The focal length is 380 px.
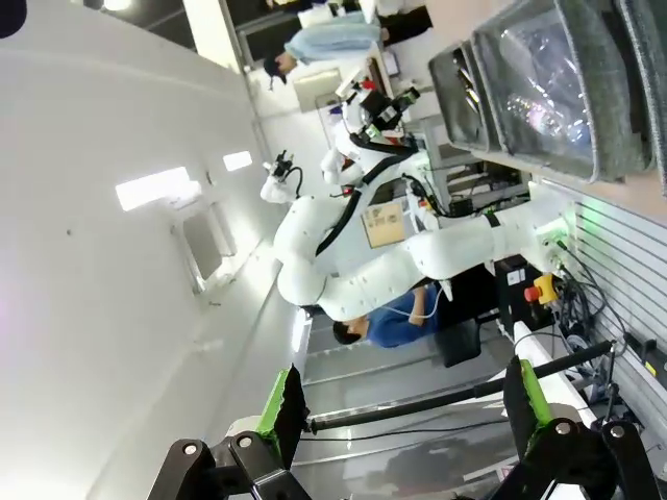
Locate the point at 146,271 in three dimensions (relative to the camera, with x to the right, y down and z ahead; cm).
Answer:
(-123.5, 6.6, 239.0)

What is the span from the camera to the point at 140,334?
215.6cm

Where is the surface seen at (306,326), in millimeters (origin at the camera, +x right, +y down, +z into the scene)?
(-291, 888, 5149)

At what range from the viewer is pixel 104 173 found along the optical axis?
7.065 feet

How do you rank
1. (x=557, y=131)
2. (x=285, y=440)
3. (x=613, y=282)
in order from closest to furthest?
(x=285, y=440) < (x=557, y=131) < (x=613, y=282)

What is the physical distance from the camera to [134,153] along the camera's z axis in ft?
8.280

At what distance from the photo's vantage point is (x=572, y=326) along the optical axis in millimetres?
820

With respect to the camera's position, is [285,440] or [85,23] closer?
[285,440]

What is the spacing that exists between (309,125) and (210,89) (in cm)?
193.1

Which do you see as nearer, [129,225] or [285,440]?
[285,440]

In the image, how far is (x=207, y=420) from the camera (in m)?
2.545

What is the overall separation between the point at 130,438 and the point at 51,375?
61.6cm

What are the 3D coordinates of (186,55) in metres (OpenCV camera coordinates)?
(-1.638, -2.374, 3.738)

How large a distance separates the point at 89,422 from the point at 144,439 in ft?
1.391

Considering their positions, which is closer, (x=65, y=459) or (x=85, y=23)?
(x=65, y=459)

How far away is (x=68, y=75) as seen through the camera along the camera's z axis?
1851mm

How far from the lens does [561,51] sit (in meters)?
0.373

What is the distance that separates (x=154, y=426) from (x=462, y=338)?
2.445 m

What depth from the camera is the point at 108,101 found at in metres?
2.279

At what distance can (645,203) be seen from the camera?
1.093 feet

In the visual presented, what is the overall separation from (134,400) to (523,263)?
2466mm

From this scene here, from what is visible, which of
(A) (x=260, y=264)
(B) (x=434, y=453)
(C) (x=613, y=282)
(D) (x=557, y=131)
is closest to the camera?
(D) (x=557, y=131)

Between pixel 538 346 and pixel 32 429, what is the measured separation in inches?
78.42
